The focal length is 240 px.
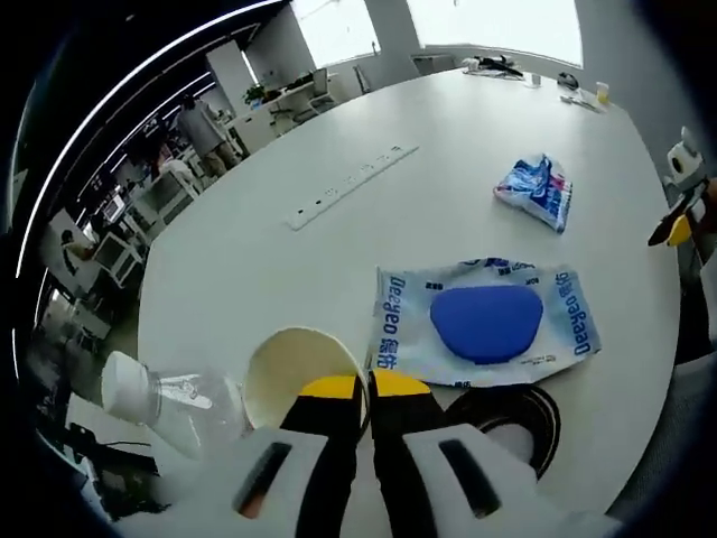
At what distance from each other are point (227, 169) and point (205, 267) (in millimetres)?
2387

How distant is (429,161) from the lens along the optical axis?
0.375 metres

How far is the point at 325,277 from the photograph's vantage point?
28.1 centimetres

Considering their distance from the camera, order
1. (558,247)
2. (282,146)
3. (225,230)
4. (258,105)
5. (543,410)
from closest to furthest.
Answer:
(543,410) < (558,247) < (225,230) < (282,146) < (258,105)

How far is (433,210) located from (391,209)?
0.190 ft

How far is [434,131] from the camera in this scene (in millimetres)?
452

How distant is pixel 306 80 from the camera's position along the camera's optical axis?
97.48 inches

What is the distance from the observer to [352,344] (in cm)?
22.1

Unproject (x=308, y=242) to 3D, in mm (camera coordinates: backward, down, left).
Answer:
(-327, -34, 81)

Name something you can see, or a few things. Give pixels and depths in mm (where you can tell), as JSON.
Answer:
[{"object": "paper cup", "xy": [300, 376]}, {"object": "tabletop", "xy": [269, 269], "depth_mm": 318}, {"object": "flat pale-blue packet", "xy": [487, 323], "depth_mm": 183}, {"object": "white power strip", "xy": [353, 185], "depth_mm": 385}, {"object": "crumpled blue-and-white pouch", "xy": [538, 191], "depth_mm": 238}, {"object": "clear plastic bottle", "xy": [168, 401]}]

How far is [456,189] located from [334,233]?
7.38 inches

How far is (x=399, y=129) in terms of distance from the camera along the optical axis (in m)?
0.498

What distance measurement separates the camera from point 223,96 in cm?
356.6

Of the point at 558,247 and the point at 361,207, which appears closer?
the point at 558,247

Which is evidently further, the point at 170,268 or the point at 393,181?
the point at 170,268

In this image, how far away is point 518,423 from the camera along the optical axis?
5.16 inches

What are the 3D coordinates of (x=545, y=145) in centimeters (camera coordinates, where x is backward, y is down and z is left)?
(-34.1, -25.6, -37.8)

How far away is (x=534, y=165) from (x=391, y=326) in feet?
1.131
